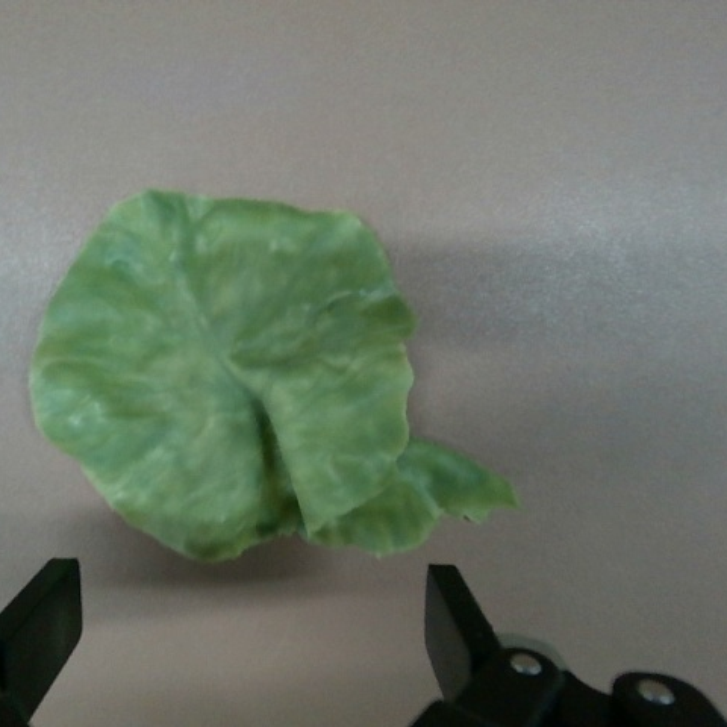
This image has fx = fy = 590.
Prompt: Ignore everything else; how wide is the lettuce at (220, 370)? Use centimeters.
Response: It's about 11.0 cm across.

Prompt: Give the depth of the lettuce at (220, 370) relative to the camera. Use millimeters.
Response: 174 mm.

